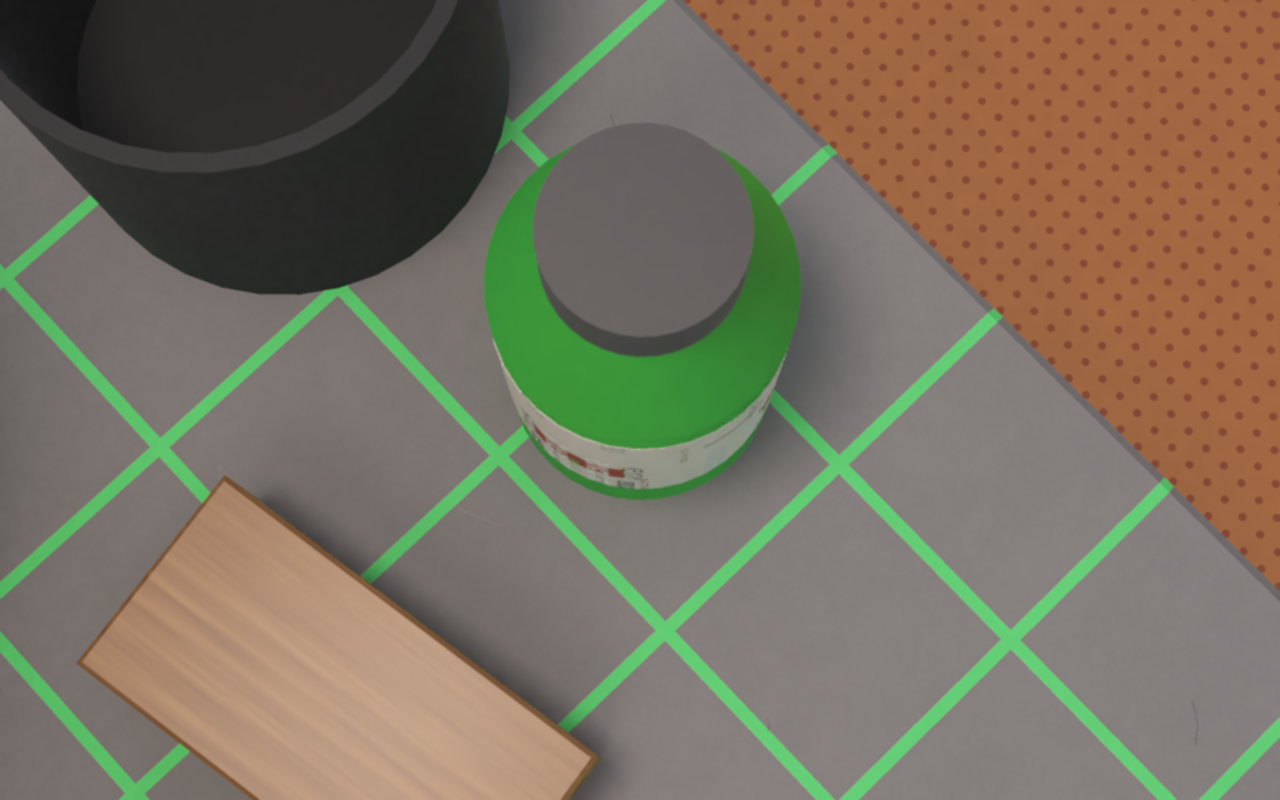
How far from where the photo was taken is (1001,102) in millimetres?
1244

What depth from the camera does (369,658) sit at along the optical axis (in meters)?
0.320

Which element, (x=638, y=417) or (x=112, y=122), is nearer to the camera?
(x=638, y=417)

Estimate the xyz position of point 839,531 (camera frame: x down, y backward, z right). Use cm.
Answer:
(2.4, -35.5, 3.6)

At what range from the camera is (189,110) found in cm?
36.6

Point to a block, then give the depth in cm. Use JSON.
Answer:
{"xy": [316, 676], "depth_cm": 31.9}

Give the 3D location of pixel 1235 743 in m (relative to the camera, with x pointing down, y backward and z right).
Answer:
(0.061, -0.349, 0.105)

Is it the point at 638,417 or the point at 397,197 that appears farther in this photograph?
the point at 397,197

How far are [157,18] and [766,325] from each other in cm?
14.9

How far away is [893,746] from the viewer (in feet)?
1.143

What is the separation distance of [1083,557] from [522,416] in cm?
10.5

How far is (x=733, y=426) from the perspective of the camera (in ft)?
1.007

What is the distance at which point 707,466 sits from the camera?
13.18 inches

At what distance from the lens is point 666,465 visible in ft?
1.042

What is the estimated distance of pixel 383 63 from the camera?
367 millimetres

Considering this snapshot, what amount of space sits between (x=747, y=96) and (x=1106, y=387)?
882 millimetres

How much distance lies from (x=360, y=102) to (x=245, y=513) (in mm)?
75

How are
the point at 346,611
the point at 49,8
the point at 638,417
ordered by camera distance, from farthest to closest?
1. the point at 49,8
2. the point at 346,611
3. the point at 638,417
